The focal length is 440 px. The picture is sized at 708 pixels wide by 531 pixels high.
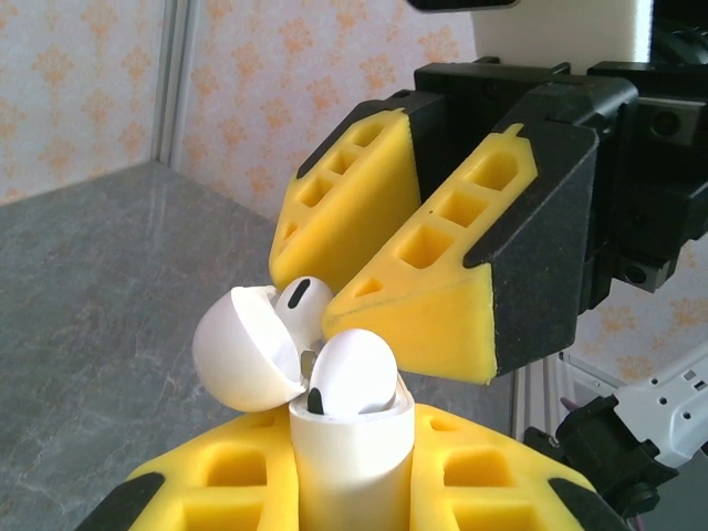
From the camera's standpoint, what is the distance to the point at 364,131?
135 millimetres

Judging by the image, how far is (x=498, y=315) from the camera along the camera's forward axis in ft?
0.295

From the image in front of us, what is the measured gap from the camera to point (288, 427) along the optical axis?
0.075m

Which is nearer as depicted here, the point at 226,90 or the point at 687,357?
the point at 687,357

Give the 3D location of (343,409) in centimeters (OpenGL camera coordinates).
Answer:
(-0.1, -2.2, -6.8)

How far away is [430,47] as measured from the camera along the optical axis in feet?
1.978

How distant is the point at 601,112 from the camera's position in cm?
9.4

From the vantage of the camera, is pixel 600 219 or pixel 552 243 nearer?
pixel 552 243

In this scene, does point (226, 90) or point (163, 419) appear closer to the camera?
point (163, 419)

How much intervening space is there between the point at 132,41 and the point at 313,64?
0.912 ft

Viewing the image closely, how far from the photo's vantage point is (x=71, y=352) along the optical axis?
426mm

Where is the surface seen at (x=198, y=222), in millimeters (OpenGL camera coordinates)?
(-233, 68, -675)

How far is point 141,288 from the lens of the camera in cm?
52.6

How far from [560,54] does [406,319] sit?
0.098 m

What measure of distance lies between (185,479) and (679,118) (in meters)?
0.123

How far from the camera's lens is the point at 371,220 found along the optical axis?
132 mm

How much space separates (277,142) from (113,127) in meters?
0.264

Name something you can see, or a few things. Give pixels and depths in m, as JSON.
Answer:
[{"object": "white rounded plastic charging case", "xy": [350, 470], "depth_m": 0.064}]
